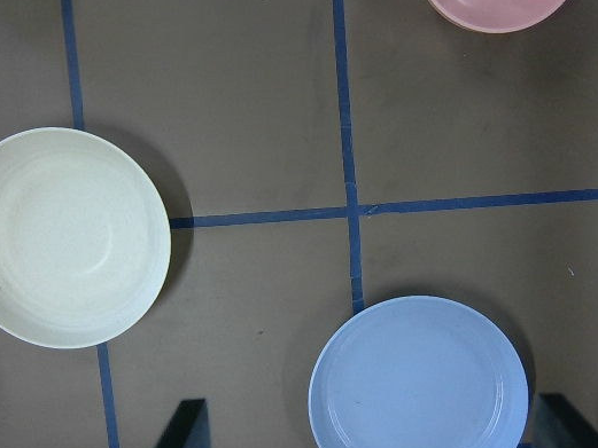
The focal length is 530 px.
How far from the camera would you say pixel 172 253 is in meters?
0.509

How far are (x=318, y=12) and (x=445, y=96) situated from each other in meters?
0.138

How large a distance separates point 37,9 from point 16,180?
0.157 meters

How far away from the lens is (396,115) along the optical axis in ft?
1.567

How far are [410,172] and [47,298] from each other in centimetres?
36.3

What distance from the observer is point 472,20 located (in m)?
0.436

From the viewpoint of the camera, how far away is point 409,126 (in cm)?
47.8

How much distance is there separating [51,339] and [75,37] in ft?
0.923

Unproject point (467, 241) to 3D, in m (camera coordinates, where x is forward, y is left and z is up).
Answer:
(0.487, -0.157, -0.016)

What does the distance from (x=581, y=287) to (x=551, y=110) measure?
0.549 ft

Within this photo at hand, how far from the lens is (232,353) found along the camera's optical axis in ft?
1.701

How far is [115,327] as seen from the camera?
1.665 ft

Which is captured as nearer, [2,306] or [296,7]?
[296,7]

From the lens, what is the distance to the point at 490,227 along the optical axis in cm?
48.3

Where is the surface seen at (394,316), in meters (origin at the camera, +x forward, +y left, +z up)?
(0.495, -0.089, -0.087)

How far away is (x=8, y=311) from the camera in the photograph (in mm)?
515

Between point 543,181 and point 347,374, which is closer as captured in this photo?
point 543,181

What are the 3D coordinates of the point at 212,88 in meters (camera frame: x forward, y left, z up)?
(0.489, 0.078, 0.124)

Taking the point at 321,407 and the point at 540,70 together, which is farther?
the point at 321,407

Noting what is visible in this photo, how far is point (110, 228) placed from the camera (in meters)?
0.507

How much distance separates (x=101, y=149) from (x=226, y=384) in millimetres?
249
